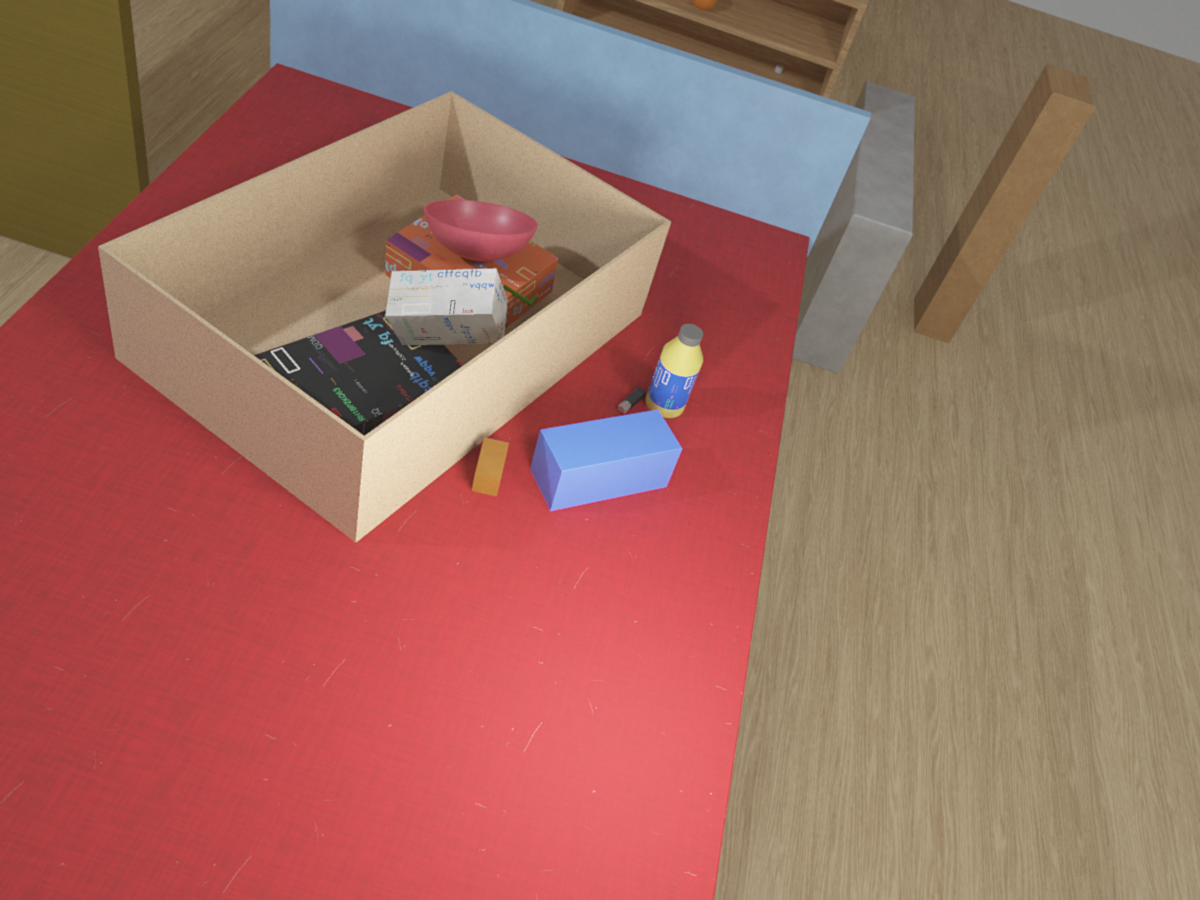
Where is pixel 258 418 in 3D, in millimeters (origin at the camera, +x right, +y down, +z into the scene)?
(-378, -35, 1150)

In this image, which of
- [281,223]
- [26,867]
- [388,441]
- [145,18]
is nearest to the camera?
[26,867]

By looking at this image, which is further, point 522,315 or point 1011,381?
point 1011,381

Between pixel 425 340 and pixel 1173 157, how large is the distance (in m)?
4.081

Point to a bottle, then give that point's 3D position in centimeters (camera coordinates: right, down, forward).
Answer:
[676, 372], at (10.0, -10.2, 136.2)

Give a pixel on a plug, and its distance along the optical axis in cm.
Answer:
(632, 399), 141.3 cm

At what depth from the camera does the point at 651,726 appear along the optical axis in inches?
43.17

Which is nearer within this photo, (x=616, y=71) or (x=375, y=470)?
(x=375, y=470)

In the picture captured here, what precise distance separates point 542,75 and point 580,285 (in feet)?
1.943

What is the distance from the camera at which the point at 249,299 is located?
1392 mm

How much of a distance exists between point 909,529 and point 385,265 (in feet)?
4.963

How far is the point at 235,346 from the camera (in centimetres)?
109.8

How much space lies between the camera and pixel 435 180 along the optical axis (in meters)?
1.636

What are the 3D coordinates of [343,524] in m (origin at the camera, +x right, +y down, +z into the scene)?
(-0.288, 0.084, 1.165)

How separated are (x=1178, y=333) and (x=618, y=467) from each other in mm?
2838

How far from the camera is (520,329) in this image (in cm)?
121.7

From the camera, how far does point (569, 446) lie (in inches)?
48.82

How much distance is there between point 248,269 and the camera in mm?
1381

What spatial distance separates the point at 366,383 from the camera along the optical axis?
50.75 inches
